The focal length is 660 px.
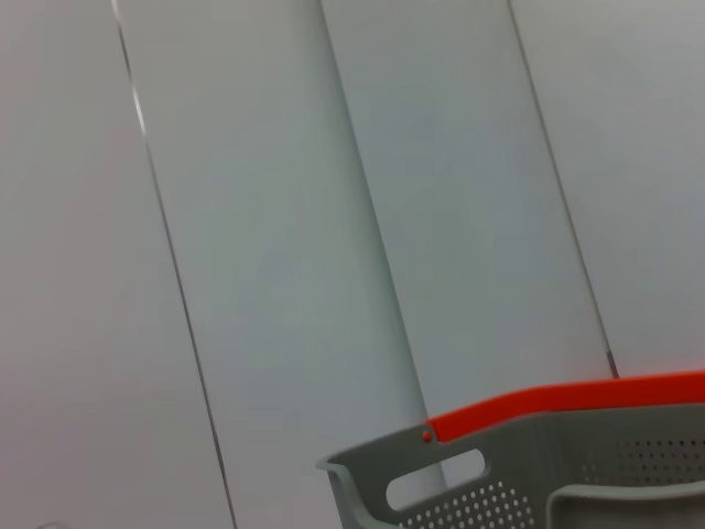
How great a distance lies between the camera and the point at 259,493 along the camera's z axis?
888mm

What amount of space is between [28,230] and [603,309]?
0.66 metres

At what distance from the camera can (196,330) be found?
0.88m

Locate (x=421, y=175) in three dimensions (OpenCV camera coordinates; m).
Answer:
(0.074, -0.109, 0.799)

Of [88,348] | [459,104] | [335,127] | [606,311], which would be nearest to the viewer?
[606,311]

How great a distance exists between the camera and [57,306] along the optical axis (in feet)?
2.70

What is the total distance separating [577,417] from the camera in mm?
614

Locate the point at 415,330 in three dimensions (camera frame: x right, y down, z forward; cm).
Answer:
(7.5, 8.5, 88.7)

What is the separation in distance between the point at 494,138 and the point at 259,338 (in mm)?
423

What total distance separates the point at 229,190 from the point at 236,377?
25.4 centimetres

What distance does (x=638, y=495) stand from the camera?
26.3cm

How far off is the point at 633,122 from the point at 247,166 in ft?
1.76

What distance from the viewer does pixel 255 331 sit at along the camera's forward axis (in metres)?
0.91

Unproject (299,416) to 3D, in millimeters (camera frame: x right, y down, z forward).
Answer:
(-83, 205, 915)

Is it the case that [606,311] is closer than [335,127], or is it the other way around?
[606,311]

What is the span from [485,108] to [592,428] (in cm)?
32.6

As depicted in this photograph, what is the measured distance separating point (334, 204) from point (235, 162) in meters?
0.15

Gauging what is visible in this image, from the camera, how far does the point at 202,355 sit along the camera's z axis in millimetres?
882

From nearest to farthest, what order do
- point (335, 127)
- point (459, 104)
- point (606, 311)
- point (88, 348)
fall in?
point (606, 311), point (459, 104), point (88, 348), point (335, 127)

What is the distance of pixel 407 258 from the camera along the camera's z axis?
2.836 feet

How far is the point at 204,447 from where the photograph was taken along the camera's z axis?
869mm

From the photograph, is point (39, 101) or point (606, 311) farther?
point (39, 101)

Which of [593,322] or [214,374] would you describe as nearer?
[593,322]
